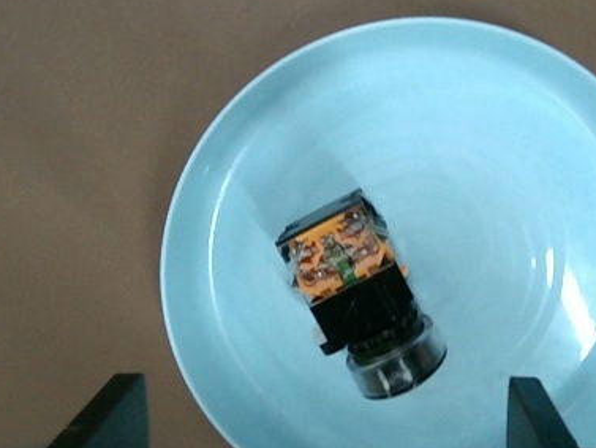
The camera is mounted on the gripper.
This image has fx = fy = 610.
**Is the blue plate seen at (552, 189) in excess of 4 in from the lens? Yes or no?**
yes

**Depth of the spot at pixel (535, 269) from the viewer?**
8.9 in

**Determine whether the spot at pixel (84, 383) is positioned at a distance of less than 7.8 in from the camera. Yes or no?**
no

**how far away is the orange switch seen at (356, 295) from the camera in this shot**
8.1 in

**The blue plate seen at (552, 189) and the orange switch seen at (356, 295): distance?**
3.3 in

